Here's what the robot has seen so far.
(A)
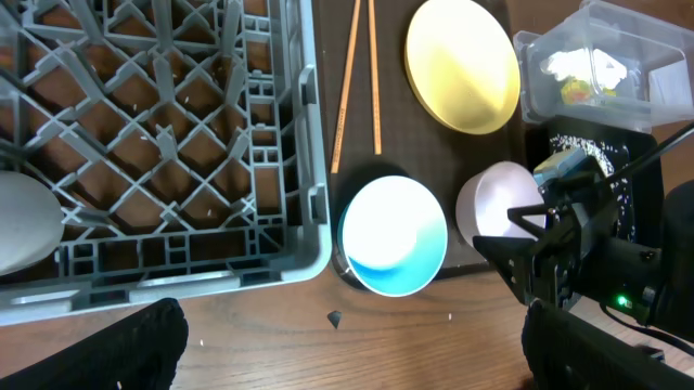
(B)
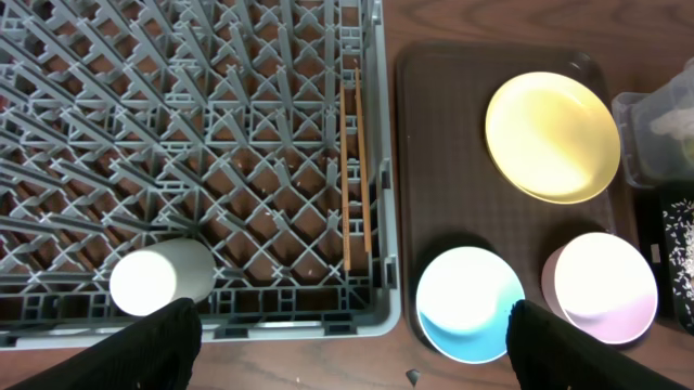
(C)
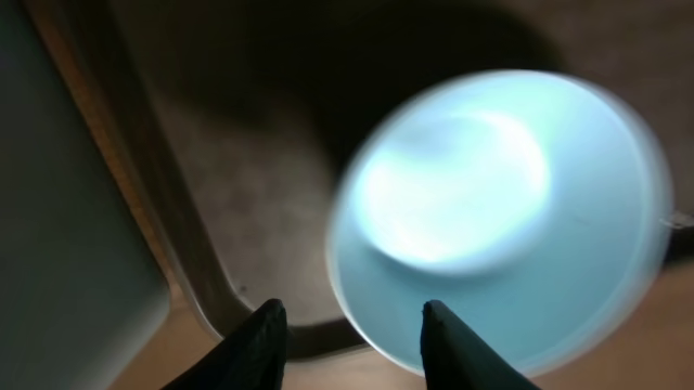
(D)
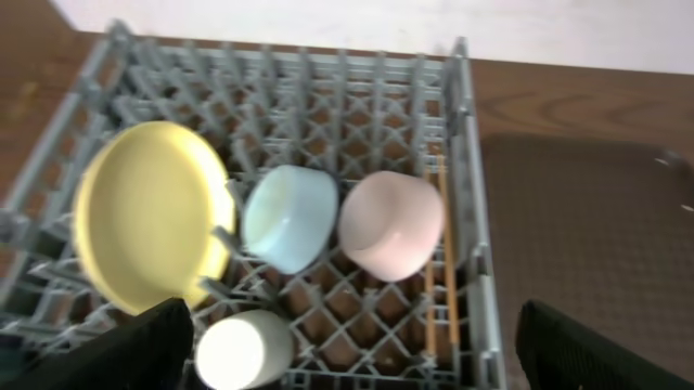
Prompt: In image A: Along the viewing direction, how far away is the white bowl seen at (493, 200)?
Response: Maybe 0.431m.

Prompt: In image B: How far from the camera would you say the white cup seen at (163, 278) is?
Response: The white cup seen at (163, 278) sits about 0.305m away.

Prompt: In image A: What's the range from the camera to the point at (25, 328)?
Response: Depth: 0.269m.

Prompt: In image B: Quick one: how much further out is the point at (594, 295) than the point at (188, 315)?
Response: Approximately 0.339m.

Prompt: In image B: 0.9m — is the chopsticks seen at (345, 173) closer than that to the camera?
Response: Yes

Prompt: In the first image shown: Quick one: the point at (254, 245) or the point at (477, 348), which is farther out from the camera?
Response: The point at (477, 348), by depth.

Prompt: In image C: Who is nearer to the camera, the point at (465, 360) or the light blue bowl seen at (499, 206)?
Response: The point at (465, 360), it seems.

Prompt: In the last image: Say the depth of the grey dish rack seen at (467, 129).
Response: Looks like 0.404m.

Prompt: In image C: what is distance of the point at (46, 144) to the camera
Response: The depth is 0.134m.

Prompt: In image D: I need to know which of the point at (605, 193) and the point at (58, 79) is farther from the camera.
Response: Looks like the point at (58, 79).

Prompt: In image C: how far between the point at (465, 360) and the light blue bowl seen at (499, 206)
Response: I get 0.115m.

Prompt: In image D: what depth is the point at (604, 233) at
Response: I'd estimate 0.448m.

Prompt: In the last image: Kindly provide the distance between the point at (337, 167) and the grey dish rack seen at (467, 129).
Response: 0.176m

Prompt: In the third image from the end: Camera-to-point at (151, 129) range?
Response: Somewhere near 0.423m.

